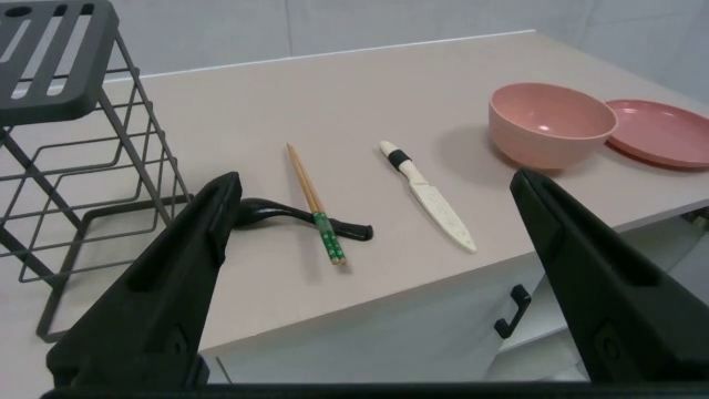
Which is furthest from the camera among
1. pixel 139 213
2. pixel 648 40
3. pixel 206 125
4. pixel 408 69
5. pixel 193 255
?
pixel 648 40

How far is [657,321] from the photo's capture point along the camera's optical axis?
6.9 centimetres

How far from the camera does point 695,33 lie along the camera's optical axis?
1074mm

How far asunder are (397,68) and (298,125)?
0.294 m

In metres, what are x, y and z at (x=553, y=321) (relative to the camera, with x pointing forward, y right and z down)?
(0.705, 0.395, 0.230)

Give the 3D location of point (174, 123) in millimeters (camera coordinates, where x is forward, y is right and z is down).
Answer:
(563, -274, -125)

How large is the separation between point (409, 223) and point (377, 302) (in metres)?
0.105

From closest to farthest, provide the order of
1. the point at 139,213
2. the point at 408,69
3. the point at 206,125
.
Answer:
the point at 139,213 < the point at 206,125 < the point at 408,69

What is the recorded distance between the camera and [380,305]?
1.090 feet

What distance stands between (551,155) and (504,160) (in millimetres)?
71

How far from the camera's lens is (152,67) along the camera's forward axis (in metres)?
0.691

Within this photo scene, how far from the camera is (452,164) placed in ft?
1.573

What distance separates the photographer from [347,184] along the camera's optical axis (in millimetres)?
449

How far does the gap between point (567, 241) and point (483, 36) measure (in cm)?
94.0

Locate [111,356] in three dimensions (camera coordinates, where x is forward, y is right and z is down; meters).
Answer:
(0.064, -0.043, 0.027)

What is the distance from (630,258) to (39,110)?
267 mm

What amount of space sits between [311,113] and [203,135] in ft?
0.554

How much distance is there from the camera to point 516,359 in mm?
914

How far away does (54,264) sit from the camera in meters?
0.357

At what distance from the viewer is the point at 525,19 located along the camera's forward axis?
2.955 feet

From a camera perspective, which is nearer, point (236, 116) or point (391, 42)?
point (236, 116)

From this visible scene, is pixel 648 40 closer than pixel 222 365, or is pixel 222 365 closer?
pixel 222 365

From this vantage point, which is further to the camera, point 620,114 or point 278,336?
point 620,114
